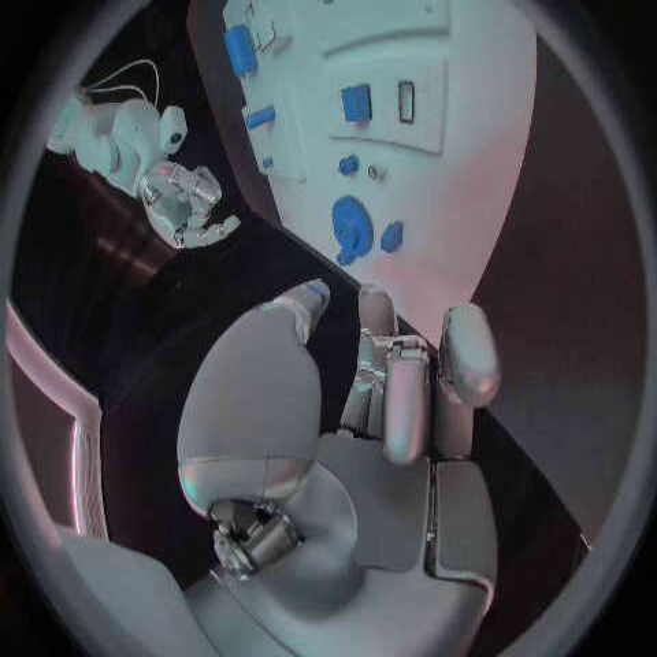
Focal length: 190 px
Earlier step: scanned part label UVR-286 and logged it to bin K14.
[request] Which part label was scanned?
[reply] The scanned part label was UVR-286.
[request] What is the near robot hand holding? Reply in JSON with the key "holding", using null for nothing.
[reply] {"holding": null}
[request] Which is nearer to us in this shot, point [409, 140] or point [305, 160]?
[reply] point [409, 140]
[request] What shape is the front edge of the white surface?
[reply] The edge of the white surface is curved.
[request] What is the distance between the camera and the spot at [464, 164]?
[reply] 92 mm
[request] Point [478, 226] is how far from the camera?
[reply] 112 mm
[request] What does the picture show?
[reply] A grey robot hand is seen up close from its wrist, with another robot hand at the upper left and a white surface holding several blue parts beyond it.
